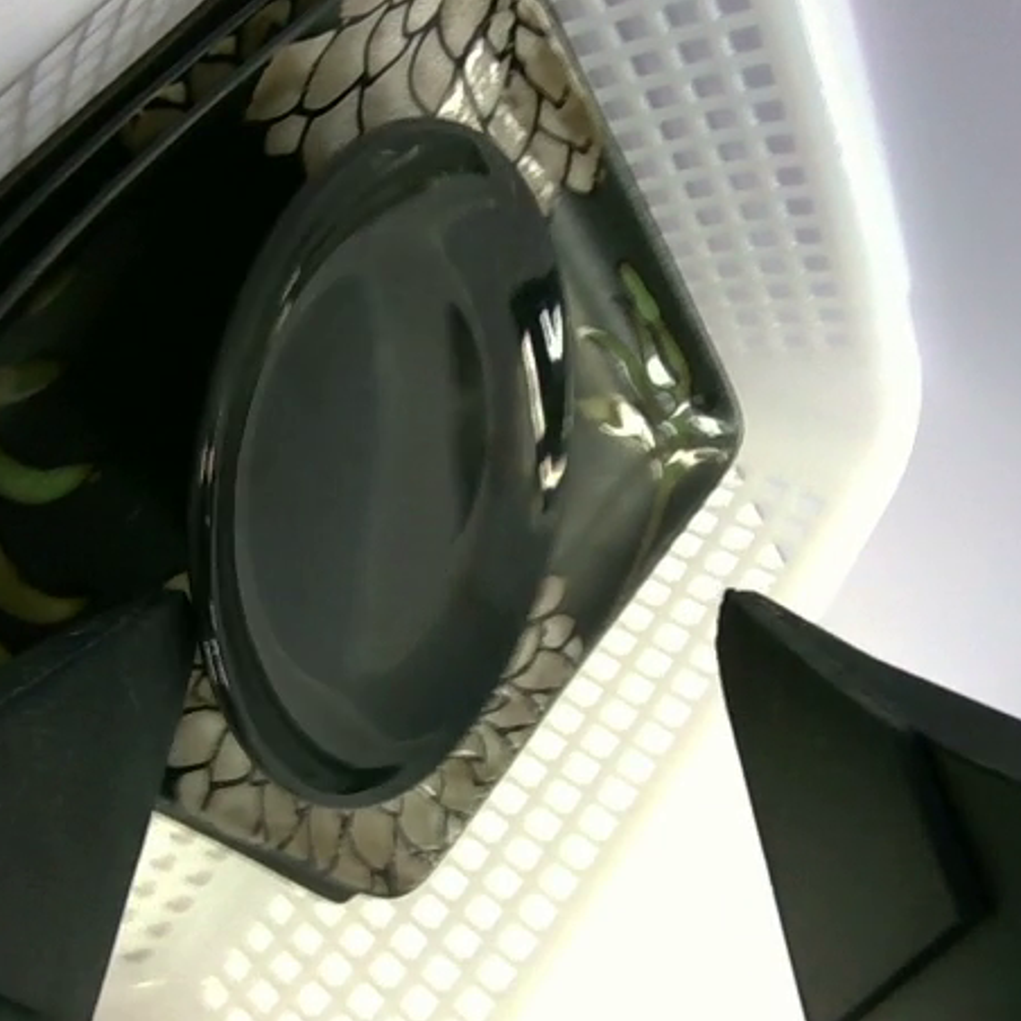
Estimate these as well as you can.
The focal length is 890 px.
(1) Need depth of the black round plate at (391, 452) from the camera.
a: 0.37 metres b: 0.20 metres
Solution: b
(2) The black round plate at (391, 452): how long?
a: 0.10 metres b: 0.24 metres c: 0.15 metres
Solution: c
